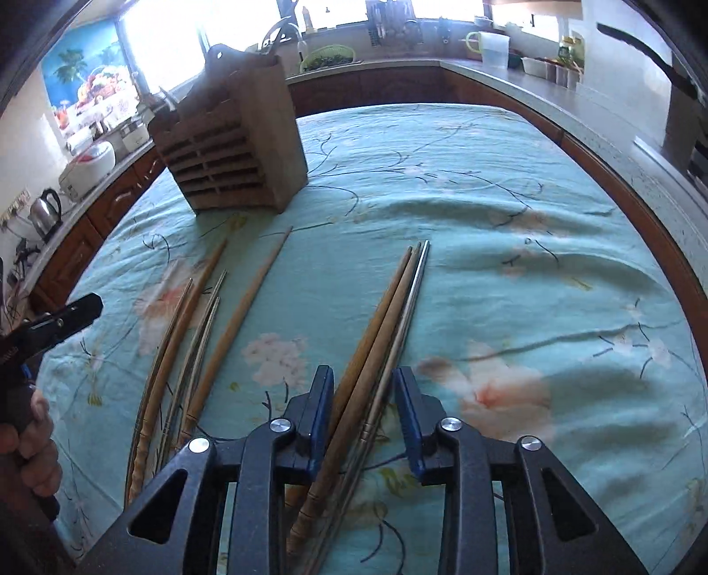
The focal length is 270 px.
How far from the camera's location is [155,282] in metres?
0.210

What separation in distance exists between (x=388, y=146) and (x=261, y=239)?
18.8 cm

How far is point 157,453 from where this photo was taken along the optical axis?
0.114 m

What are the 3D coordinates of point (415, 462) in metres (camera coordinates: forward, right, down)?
(0.070, 0.017, 0.047)

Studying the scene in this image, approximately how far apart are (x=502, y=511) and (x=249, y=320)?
0.566ft

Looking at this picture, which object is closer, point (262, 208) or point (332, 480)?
point (332, 480)

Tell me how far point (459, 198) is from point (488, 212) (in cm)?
2.7

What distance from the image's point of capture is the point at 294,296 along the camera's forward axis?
16.8 cm

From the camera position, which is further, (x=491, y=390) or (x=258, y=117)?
(x=258, y=117)

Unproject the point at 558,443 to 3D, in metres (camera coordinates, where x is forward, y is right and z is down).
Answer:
(0.088, 0.092, 0.065)

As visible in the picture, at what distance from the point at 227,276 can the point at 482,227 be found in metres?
0.193

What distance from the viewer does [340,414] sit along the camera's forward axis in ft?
0.383

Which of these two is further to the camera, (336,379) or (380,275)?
(380,275)

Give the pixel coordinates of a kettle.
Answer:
[44,212]

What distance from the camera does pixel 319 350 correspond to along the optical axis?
5.62 inches

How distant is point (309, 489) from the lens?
3.82 inches

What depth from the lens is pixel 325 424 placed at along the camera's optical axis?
91 mm

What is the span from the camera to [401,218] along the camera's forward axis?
19.4 centimetres
